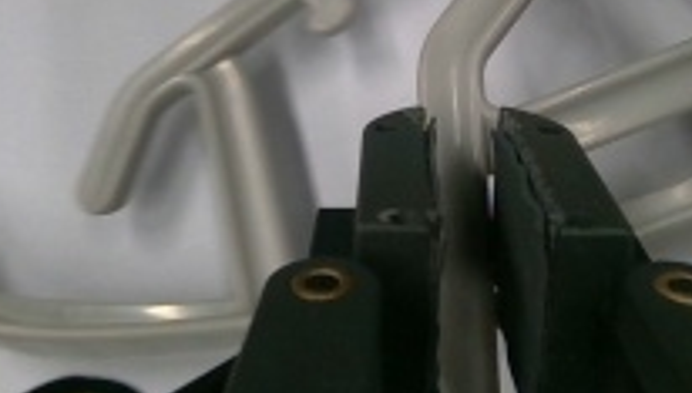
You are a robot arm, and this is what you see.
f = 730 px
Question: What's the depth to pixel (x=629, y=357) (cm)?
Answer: 6 centimeters.

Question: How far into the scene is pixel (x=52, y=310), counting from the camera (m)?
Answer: 0.13 meters.

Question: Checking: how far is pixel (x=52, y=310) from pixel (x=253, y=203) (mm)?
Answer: 40 millimeters.

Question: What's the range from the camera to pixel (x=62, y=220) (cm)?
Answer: 16 centimeters.

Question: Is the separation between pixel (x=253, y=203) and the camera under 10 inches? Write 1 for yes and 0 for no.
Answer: 1

